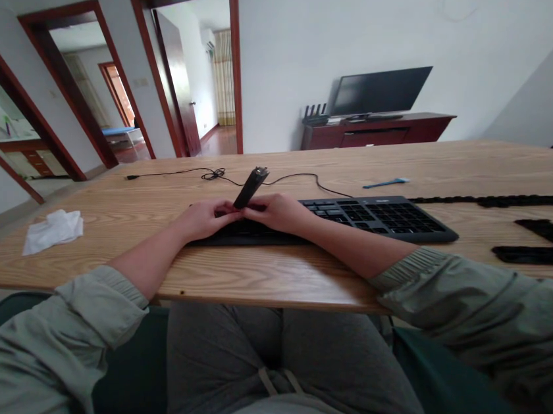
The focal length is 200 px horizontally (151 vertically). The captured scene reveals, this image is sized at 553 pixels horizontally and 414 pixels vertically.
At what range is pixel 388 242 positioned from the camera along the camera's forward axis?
0.941 feet

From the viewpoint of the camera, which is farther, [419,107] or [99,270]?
[419,107]

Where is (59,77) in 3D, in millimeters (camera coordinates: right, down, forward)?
(-2178, -1799, 1605)

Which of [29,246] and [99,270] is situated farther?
[29,246]

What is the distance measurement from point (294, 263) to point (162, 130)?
8.728ft

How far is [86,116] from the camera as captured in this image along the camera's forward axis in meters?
2.11

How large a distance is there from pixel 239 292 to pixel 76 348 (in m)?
0.18

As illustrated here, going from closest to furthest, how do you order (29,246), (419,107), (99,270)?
(99,270) → (29,246) → (419,107)

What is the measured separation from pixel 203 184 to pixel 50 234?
1.283 feet

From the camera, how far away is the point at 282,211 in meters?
0.32

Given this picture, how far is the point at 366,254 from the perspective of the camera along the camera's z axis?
28.0 cm

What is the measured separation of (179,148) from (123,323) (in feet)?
9.14

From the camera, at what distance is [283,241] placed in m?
0.35

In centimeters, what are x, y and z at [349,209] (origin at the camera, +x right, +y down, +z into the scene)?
(12.5, 0.7, 43.7)

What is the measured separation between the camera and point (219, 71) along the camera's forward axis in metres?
4.85

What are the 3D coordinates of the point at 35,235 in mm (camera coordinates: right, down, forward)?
(-489, 77, 289)

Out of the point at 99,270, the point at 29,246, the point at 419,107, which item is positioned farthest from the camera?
the point at 419,107

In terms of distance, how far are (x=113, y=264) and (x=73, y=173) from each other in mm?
3000

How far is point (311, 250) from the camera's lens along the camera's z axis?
34.3 cm

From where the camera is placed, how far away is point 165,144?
2.29 meters

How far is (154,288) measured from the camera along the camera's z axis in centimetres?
22.2

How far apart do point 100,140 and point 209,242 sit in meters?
3.08
